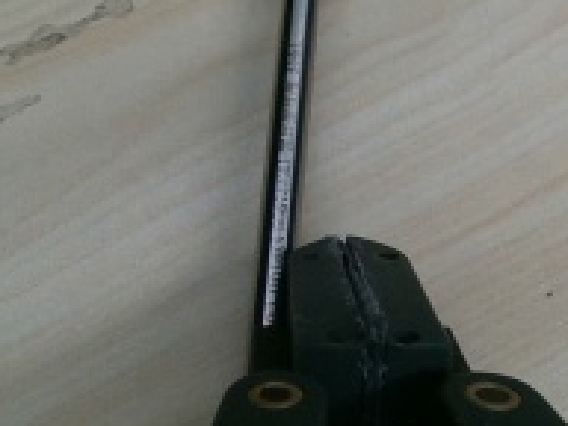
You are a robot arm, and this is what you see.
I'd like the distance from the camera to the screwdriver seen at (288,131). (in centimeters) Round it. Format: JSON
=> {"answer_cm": 12}
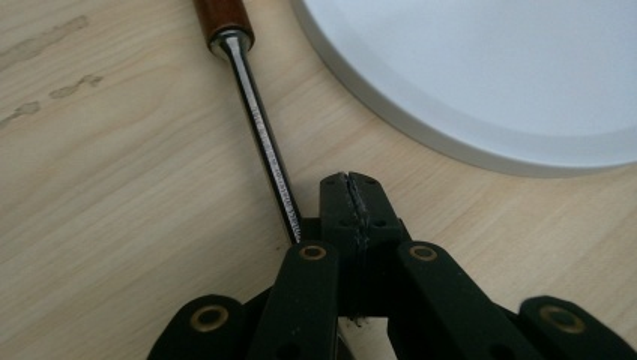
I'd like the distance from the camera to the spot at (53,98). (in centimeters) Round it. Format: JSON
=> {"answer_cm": 12}
